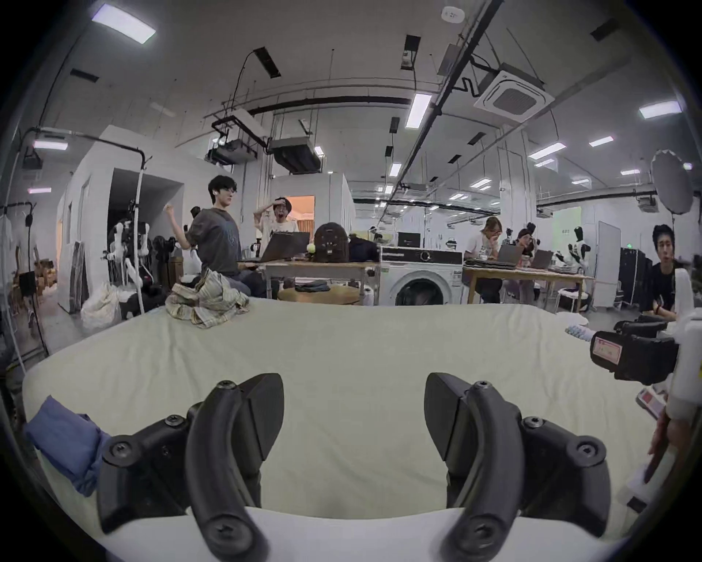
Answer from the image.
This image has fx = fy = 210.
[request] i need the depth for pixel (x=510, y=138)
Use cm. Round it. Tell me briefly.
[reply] Looking through the camera, pixel (x=510, y=138) is about 424 centimetres away.
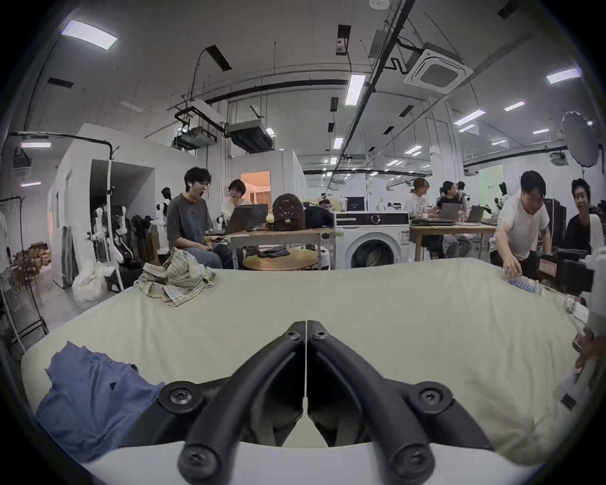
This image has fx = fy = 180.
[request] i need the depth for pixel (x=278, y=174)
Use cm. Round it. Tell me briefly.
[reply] Looking through the camera, pixel (x=278, y=174) is about 590 centimetres away.
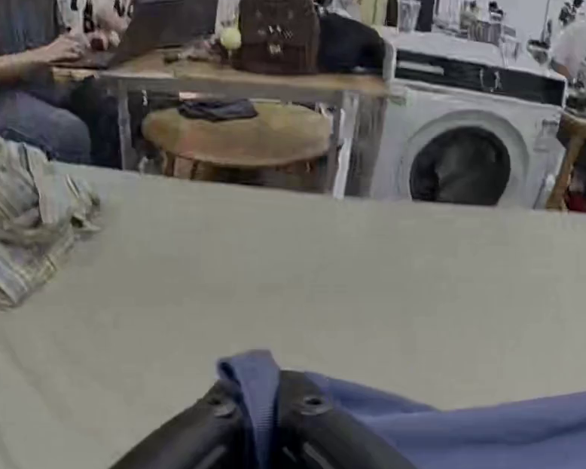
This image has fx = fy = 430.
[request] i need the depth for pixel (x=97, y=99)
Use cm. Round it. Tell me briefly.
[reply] Looking through the camera, pixel (x=97, y=99) is about 137 centimetres away.
